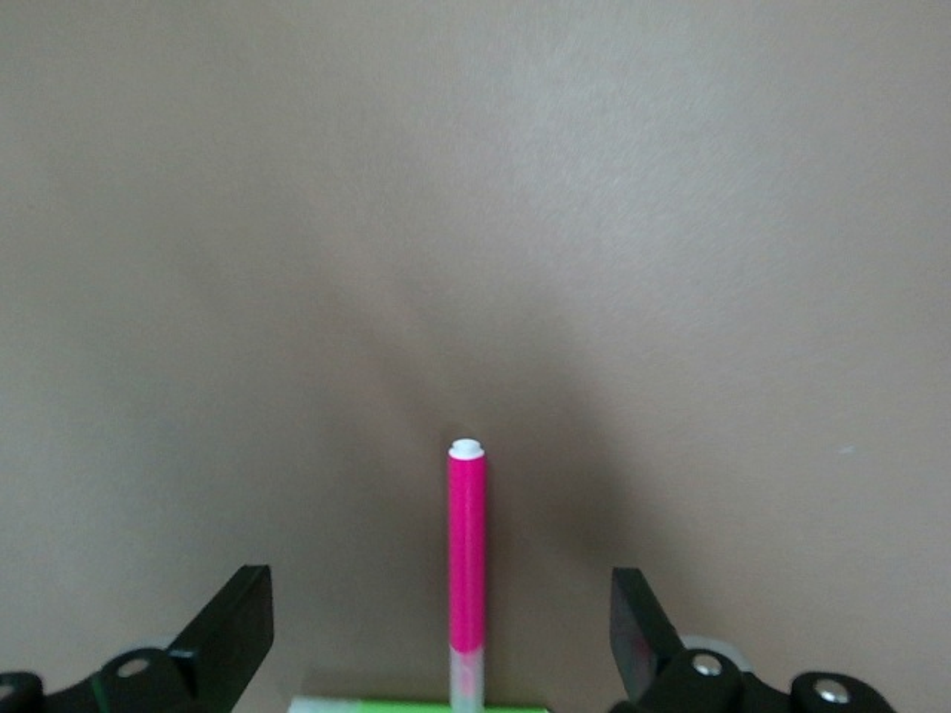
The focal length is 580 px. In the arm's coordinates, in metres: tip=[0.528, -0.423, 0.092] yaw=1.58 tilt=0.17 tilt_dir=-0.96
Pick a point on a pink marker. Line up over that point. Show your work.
Pink marker: at (467, 456)
Going straight down, the gripper lands at: (485, 467)
Offset right in the picture ≈ -0.008 m
Offset up in the picture ≈ 0.006 m
Picture right, in the arm's axes = (cos(yaw), sin(yaw)) = (cos(1.58), sin(1.58)) = (-0.009, 1.000)
Picture up, in the arm's axes = (-sin(yaw), cos(yaw)) = (-1.000, -0.009)
Move = offset right × picture right + offset up × picture up = -0.008 × (-0.009, 1.000) + 0.006 × (-1.000, -0.009) = (-0.006, -0.008) m
New position = tip + move = (0.528, -0.423) + (-0.006, -0.008) = (0.522, -0.431) m
Length of the move = √((-0.006)² + (-0.008)²) = 0.010 m
Lined up to begin with (within 0.02 m)? 0.010 < 0.02, so yes
